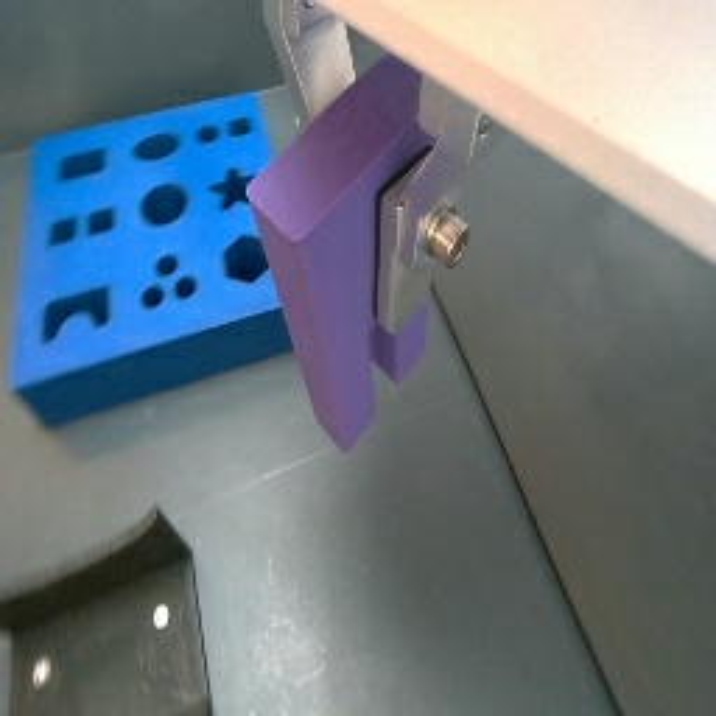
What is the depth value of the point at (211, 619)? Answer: About 302 millimetres.
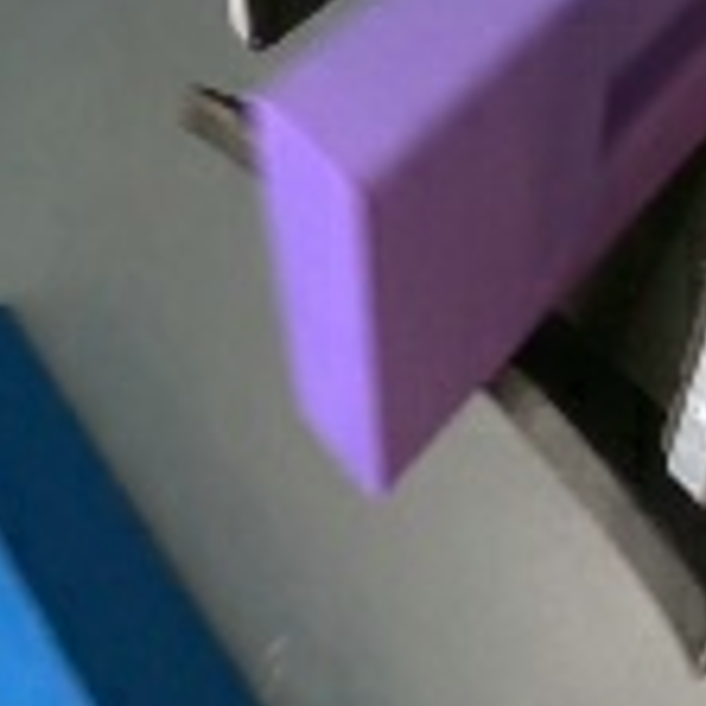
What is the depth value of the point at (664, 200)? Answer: About 205 millimetres.
